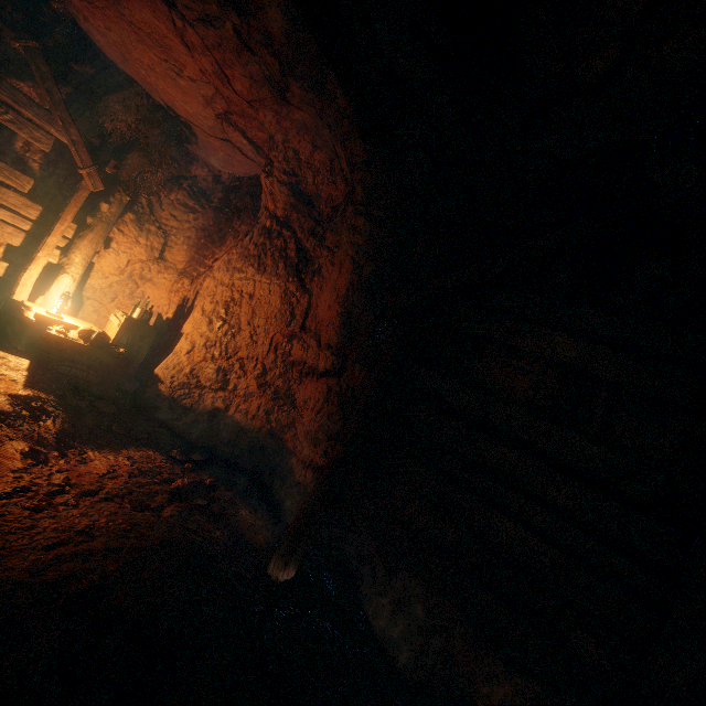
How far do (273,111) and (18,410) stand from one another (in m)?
4.53

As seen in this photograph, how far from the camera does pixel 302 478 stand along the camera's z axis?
4352mm

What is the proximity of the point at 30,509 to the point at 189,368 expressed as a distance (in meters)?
2.98

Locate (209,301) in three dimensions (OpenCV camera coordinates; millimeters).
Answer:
(-2410, -859, 5910)

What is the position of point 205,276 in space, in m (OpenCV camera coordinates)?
(-2.86, -1.49, 6.85)

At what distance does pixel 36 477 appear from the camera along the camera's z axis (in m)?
3.07

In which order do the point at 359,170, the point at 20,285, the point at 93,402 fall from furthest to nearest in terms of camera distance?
the point at 20,285
the point at 93,402
the point at 359,170

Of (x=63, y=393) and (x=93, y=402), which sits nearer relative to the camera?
(x=63, y=393)

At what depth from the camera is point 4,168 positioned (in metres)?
5.11

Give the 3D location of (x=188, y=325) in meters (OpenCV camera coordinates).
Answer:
(-3.06, -0.50, 6.55)

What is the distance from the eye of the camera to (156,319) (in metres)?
7.35

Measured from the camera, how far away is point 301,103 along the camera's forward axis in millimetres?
4176

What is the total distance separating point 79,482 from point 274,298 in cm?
312

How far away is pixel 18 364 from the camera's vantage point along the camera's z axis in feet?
14.7

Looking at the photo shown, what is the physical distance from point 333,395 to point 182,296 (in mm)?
4529

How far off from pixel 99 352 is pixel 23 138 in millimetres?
3507

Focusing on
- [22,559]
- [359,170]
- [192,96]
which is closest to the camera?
[22,559]

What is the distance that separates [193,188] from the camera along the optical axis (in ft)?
24.6

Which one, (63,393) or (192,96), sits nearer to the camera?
(63,393)

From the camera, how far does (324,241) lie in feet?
16.3

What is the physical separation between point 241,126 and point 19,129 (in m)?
3.12

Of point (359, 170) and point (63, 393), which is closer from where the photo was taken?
point (359, 170)

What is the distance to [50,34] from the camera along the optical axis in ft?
16.0
